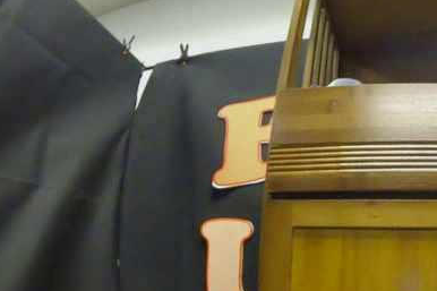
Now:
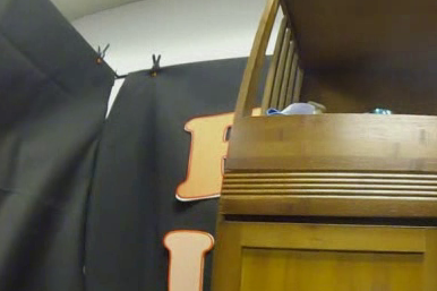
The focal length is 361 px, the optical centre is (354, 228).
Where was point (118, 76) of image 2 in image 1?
[145, 67]
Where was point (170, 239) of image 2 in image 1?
[207, 228]
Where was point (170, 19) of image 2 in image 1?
[195, 11]
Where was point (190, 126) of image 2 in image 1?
[224, 112]
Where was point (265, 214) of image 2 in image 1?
[317, 191]
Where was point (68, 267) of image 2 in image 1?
[101, 260]
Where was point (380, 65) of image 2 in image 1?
[420, 43]
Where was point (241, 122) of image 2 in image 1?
[286, 95]
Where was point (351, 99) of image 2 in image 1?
[392, 78]
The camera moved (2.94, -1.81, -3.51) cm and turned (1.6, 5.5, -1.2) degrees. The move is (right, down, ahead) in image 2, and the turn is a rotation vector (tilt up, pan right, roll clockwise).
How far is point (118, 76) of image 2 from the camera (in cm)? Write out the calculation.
Match in image 1: (145, 67)
Lens distortion: too large to triangulate
Depth by eye: about 104.7 cm
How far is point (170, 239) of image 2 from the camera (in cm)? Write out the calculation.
Match in image 1: (207, 228)
Lens distortion: too large to triangulate
Depth by eye: about 91.7 cm
